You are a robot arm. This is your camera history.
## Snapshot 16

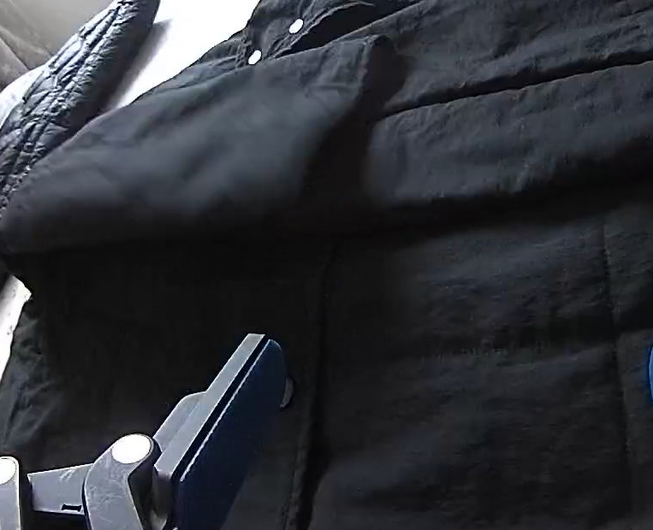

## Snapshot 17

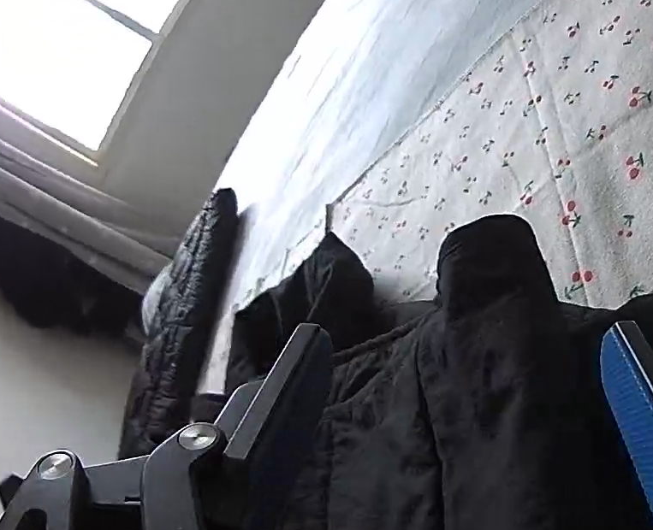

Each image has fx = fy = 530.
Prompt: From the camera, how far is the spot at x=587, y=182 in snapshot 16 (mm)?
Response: 181 mm from the camera.

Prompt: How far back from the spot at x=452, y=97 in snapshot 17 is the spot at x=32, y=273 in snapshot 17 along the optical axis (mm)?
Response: by 1648 mm

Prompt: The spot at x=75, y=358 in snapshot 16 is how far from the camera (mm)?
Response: Looks like 318 mm.

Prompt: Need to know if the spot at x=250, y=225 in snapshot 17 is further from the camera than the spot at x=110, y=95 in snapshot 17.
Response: No.

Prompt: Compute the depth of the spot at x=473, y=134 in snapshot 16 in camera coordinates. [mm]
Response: 220 mm.

